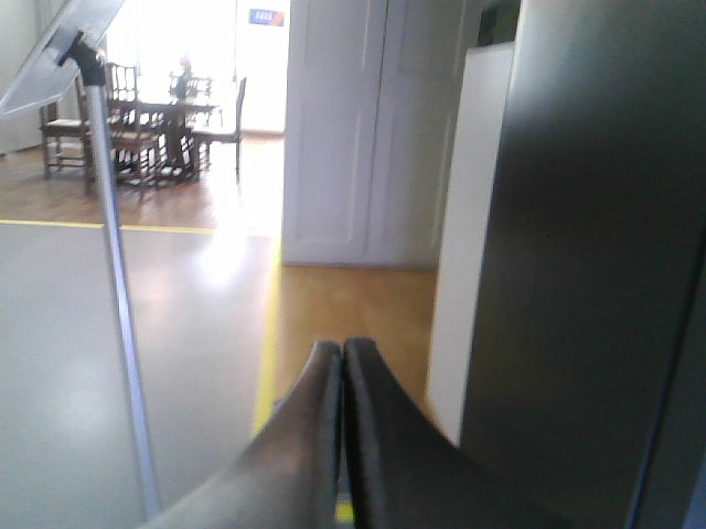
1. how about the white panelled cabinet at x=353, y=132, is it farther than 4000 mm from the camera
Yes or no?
No.
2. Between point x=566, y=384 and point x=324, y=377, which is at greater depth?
point x=566, y=384
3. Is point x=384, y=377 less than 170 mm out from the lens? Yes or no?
Yes.
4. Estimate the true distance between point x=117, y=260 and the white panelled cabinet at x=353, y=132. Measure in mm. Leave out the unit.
1884
